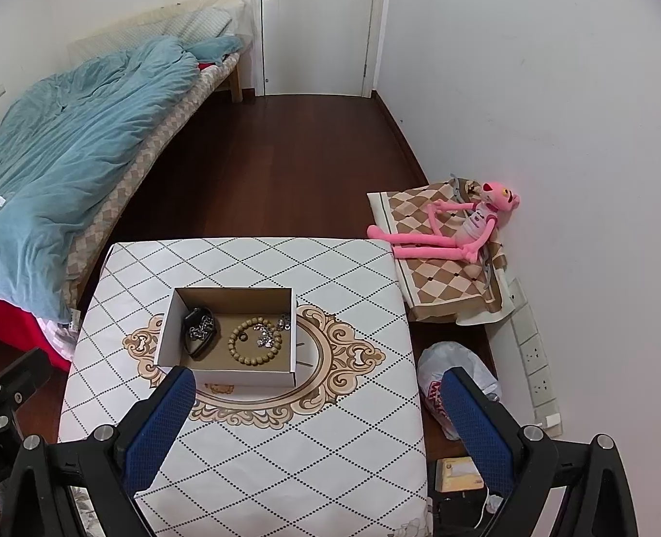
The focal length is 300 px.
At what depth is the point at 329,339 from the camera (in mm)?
440

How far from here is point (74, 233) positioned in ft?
1.578

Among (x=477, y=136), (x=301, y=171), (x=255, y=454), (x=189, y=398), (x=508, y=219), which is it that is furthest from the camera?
(x=301, y=171)

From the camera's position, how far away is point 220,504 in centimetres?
27.5

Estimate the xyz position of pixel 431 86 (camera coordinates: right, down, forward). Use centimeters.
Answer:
(48.4, -86.1, 116.4)

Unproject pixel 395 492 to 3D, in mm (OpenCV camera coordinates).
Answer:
(90, 291, 305)

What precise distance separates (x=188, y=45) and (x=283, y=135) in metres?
0.888

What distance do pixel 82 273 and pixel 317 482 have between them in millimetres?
664

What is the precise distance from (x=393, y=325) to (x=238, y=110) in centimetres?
210.3

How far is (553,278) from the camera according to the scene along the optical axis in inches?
22.63

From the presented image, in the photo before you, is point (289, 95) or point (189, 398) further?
point (289, 95)

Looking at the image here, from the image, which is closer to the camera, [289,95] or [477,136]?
[477,136]

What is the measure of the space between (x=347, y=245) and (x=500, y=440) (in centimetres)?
50.1

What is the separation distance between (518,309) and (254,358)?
70.1cm

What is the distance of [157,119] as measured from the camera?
2.652 feet

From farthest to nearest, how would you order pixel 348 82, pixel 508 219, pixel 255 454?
pixel 348 82 > pixel 508 219 > pixel 255 454

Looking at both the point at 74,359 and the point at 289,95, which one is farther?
the point at 289,95

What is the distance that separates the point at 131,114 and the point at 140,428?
99.7cm

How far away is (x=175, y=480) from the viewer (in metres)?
0.284

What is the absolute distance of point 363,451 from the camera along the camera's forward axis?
34.0 centimetres

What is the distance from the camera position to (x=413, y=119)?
1.443 m

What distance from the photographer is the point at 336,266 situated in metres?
0.525

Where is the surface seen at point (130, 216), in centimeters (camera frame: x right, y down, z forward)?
(-95.7, -26.3, 119.1)
